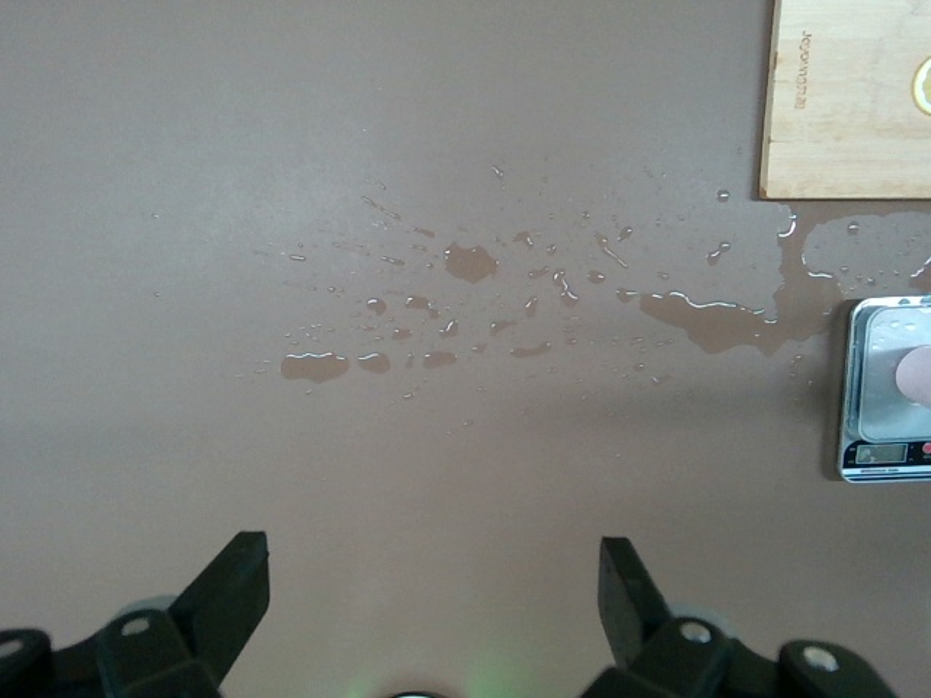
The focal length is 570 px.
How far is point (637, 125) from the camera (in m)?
0.56
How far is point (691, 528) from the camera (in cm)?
64.2
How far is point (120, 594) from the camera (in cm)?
65.0
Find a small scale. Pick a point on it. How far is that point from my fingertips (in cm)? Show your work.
Where the fingertips would meet: at (434, 568), depth ≈ 16.4 cm
Small scale: at (888, 370), depth ≈ 57.0 cm
Ahead = object depth − fingertip depth = 57.0 − 16.4 = 40.6 cm
Right of the fingertips ≈ 43.7 cm
Down from the fingertips ≈ -4.7 cm
Distance = √(ahead² + right² + down²) = √(40.6² + 43.7² + (-4.7)²) = 59.8 cm
